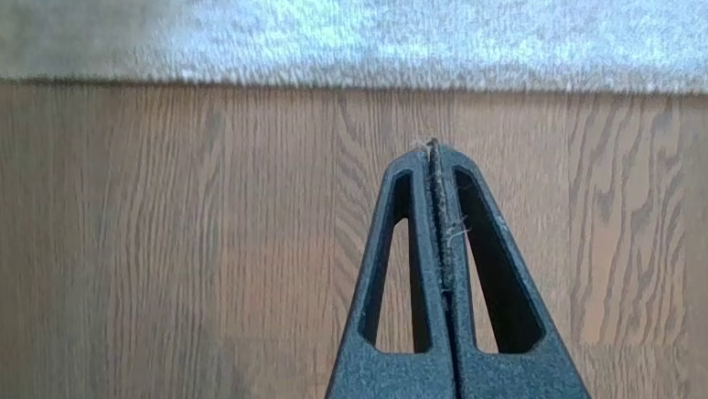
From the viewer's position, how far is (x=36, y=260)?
2.091 ft

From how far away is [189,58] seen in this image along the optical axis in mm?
640

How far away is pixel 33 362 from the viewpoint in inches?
24.69

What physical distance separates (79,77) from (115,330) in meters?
0.27

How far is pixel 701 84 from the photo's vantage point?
24.28 inches

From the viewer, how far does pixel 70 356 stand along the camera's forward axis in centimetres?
62.6

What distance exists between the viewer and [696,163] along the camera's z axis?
2.012 ft

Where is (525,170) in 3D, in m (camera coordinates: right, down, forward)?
(0.183, -0.030, 0.619)

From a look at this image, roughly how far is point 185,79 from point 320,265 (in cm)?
24.7

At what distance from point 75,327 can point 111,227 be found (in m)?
0.11

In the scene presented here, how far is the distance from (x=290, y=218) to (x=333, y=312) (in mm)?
109

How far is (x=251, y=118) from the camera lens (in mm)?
640

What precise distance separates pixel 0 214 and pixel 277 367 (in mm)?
338

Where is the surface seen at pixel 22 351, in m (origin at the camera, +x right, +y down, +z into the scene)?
(-0.343, 0.158, 0.629)

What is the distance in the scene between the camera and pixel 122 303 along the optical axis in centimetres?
62.9

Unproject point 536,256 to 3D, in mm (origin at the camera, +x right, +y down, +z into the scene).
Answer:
(191, 60, 608)

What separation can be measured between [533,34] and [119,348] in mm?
550

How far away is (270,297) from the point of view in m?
0.62
